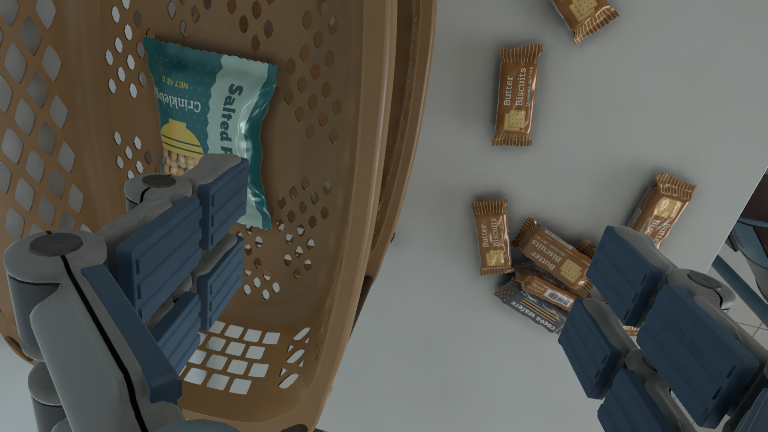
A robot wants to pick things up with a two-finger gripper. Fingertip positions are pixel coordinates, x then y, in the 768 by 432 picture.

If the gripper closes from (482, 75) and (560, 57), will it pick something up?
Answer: Yes

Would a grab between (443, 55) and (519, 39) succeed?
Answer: No

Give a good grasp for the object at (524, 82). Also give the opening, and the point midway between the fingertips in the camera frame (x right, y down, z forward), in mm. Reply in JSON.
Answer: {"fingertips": [[488, 95], [543, 95]], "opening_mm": 62, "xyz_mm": [155, -142, 524]}

